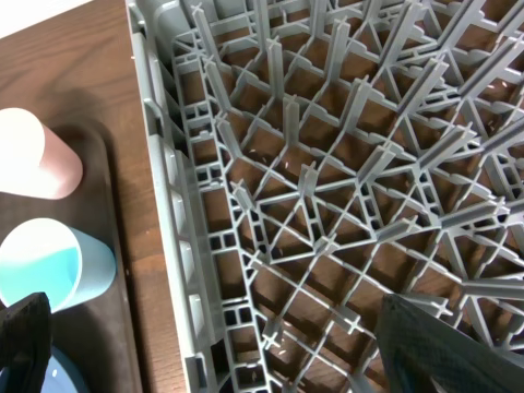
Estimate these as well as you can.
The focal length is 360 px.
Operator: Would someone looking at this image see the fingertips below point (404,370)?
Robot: no
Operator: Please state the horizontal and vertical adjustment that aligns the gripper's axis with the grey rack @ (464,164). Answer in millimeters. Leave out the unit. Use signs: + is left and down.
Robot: [-208, 30]
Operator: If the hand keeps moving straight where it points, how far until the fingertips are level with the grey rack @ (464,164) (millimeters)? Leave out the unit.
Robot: 213
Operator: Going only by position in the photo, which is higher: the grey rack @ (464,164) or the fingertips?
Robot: the grey rack @ (464,164)
